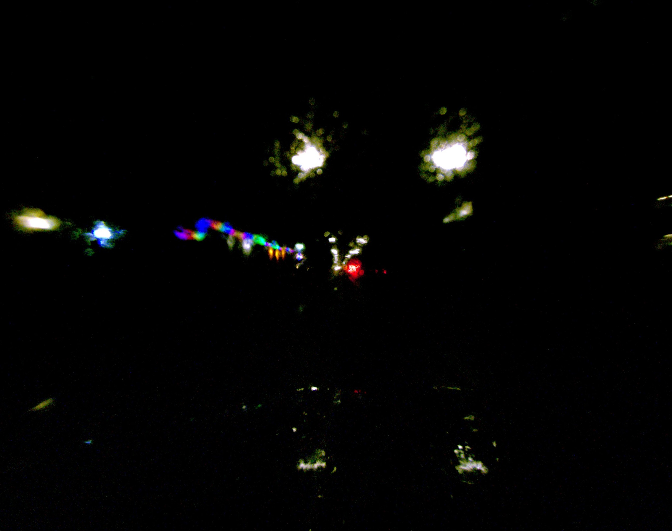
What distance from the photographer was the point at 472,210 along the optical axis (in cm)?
3984

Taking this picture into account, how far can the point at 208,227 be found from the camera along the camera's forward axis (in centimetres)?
1884

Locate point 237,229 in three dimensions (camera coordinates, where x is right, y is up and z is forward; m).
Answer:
(-10.25, 3.93, 24.29)

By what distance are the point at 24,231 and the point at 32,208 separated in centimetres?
95

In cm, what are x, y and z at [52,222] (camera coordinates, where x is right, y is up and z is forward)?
(-1184, 187, 980)

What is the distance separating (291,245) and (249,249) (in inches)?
863

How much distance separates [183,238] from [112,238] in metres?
16.4

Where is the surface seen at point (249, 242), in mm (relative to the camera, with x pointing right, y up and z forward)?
(-10208, 3011, 27258)

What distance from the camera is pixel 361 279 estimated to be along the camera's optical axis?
94.6ft

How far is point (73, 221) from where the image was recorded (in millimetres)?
10391

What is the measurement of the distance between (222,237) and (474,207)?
127 ft

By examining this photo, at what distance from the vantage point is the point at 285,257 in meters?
44.4

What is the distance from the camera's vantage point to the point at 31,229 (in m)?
8.77

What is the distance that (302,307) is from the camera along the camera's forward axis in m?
9.80

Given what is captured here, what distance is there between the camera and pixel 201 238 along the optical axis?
18.3 meters

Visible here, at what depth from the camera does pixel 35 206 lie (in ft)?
30.0
